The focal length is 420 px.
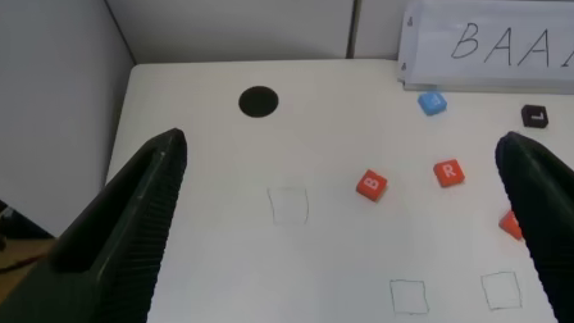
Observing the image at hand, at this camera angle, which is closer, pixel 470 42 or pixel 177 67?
pixel 470 42

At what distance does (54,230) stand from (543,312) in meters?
0.56

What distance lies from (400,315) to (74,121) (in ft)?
1.44

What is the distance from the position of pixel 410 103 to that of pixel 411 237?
21.0 cm

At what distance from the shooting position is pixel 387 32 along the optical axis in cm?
61.3

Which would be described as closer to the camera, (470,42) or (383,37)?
(470,42)

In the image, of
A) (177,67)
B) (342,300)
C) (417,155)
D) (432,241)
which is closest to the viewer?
(342,300)

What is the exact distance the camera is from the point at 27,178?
1.307 feet

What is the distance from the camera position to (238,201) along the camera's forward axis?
0.54 metres

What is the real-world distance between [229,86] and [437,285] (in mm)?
401

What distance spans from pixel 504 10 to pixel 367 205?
0.33m

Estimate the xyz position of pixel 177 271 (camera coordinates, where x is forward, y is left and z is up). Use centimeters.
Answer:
(49.6, 12.9, -13.0)

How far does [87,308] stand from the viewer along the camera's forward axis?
70 mm

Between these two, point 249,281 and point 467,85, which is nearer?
point 249,281

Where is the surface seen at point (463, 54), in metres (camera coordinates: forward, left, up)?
(0.591, -0.258, 0.157)

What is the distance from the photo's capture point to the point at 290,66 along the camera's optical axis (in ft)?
2.13

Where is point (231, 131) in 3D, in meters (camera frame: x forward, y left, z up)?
(0.593, 0.078, 0.043)

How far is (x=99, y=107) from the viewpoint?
564 mm

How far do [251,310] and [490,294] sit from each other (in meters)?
0.28

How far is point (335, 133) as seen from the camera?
58.5 cm

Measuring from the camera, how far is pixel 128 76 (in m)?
0.68

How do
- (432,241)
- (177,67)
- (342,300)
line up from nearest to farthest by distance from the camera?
(342,300)
(432,241)
(177,67)

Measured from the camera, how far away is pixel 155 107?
617 mm
